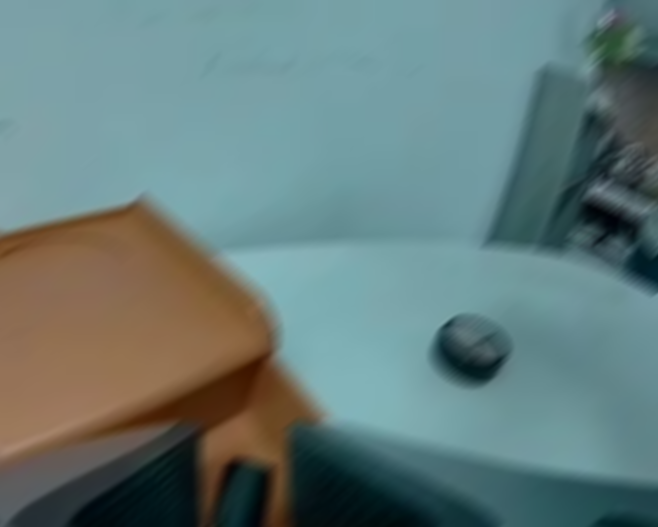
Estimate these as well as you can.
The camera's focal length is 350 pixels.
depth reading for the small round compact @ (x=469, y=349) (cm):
23.5
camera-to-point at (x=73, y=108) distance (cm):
18.1
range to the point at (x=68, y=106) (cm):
17.8
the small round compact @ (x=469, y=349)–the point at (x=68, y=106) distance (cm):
31.1
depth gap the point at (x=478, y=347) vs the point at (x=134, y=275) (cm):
8.9
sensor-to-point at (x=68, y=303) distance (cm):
12.5
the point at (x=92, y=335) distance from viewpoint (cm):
11.7
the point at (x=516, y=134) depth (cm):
79.2
